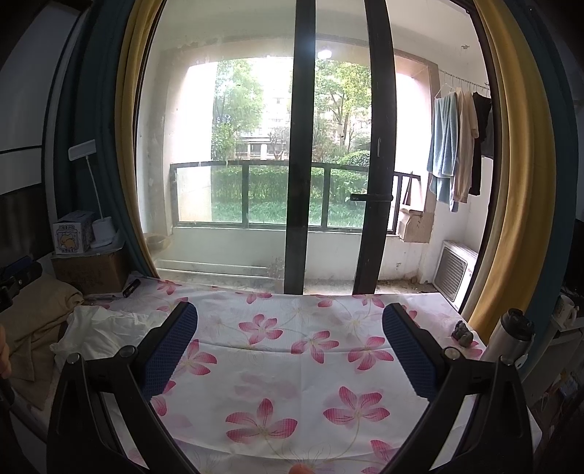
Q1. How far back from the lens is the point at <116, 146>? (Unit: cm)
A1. Roughly 43.0 cm from the viewpoint.

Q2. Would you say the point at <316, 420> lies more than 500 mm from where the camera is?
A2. No.

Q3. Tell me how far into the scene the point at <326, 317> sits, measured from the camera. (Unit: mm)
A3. Somewhere near 546 mm.

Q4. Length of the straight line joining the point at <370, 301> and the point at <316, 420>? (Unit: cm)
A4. Roughly 40.2 cm in a straight line.

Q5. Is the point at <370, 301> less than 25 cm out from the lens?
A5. No.

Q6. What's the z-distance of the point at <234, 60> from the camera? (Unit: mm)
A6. That's 560 mm.

